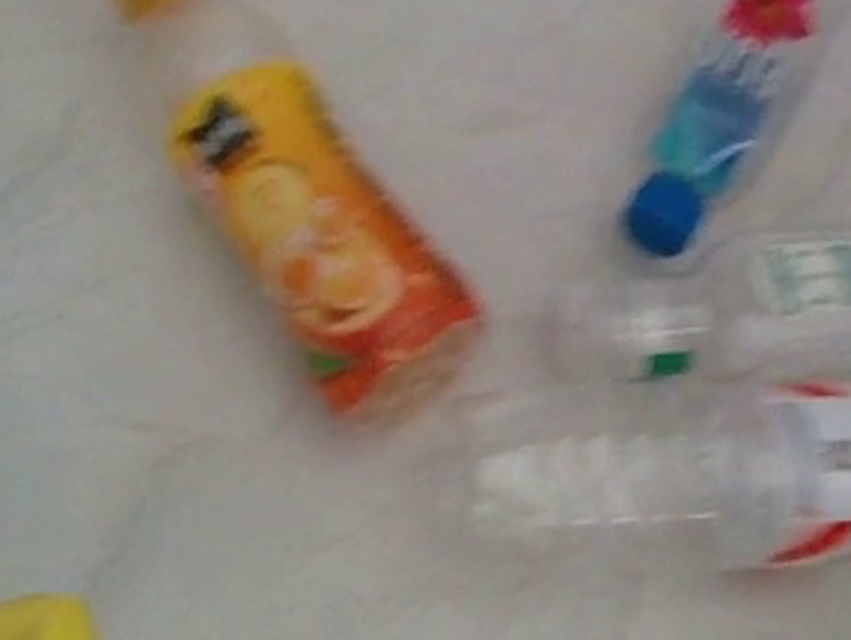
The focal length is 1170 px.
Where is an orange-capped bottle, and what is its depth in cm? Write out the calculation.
Location: (379, 314)
Edge pixels: (217, 215), (338, 134)
Apparent size = √((338 - 217)² + (215 - 134)²) = 146 px
Physical size ≈ 5.1 cm
Depth = focal length × physical size / apparent size = 1170 × 5.1 / 146 = 40.9 cm
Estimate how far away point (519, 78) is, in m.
0.524
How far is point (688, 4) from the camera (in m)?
0.575
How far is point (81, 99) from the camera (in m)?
0.465
